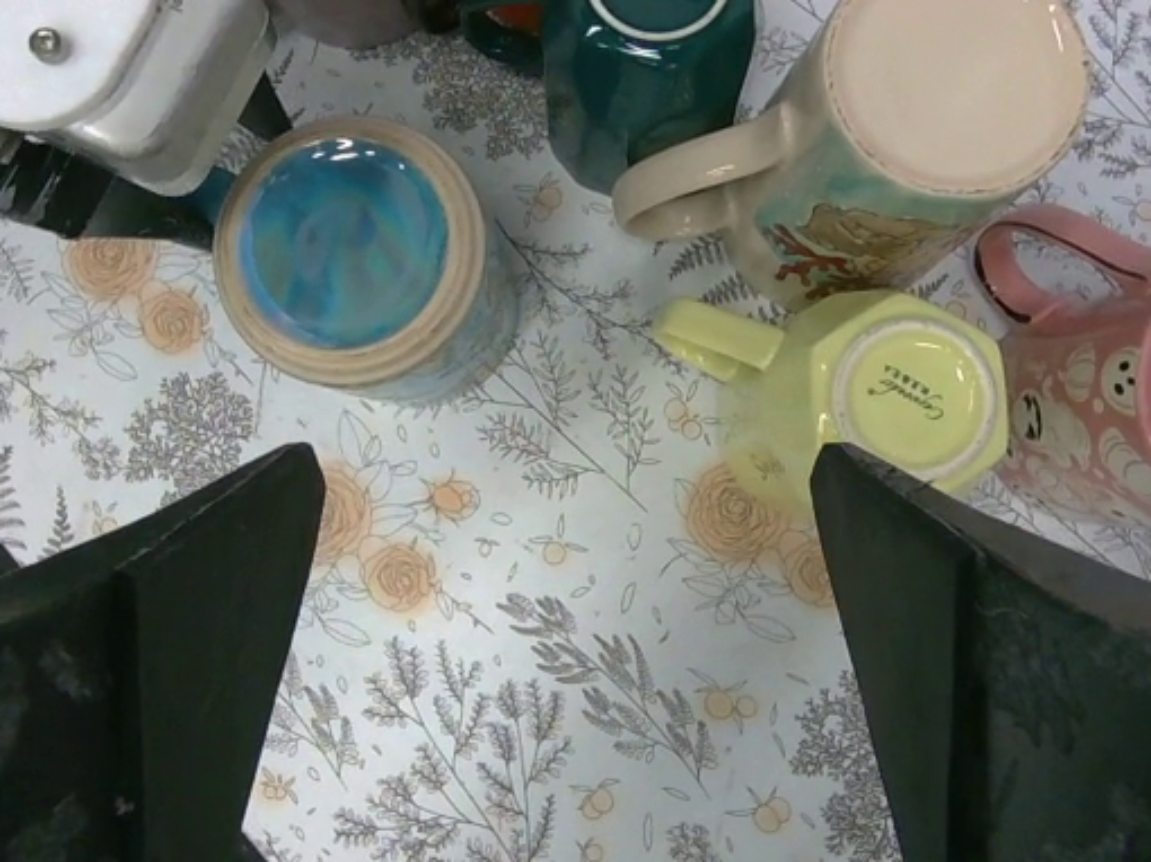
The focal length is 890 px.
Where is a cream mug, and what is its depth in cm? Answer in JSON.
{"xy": [935, 95], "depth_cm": 23.9}
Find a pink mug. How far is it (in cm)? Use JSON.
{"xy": [1145, 391], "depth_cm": 25.3}
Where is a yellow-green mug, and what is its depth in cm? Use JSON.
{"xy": [881, 373], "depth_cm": 25.9}
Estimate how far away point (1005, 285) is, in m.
0.360
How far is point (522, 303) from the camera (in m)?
0.375
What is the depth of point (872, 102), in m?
0.239
